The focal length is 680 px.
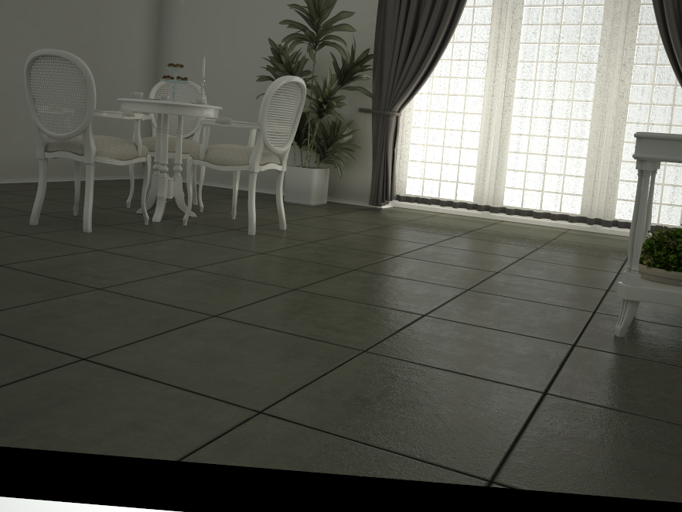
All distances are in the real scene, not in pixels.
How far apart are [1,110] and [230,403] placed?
5521 millimetres

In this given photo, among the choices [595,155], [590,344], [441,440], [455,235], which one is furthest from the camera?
[595,155]

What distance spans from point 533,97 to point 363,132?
1701 mm

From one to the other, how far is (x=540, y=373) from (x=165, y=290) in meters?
1.54

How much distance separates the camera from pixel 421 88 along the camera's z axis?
20.5 feet

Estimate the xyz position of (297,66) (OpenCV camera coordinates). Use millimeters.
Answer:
(-401, -1739, 6152)

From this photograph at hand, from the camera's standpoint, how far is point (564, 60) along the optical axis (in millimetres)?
5827

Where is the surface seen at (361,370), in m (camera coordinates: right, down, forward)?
(0.06, 0.35, 2.10)

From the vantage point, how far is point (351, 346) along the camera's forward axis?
91.9 inches

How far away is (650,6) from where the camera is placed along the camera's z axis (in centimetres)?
546

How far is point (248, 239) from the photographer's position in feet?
14.1

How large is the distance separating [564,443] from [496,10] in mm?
5116

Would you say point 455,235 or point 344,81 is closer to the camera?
point 455,235

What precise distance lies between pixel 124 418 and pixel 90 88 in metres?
2.77

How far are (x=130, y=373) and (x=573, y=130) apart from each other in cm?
493

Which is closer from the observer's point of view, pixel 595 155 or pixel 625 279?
pixel 625 279

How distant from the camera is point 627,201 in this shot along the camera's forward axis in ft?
18.7

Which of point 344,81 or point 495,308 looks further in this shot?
point 344,81

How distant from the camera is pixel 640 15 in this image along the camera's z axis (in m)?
5.45

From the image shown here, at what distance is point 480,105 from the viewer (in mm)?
6140

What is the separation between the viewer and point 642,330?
2.85 m

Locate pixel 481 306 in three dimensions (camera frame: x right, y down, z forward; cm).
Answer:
(62, 22, 303)

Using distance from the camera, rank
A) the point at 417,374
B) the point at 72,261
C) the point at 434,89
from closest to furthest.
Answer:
1. the point at 417,374
2. the point at 72,261
3. the point at 434,89
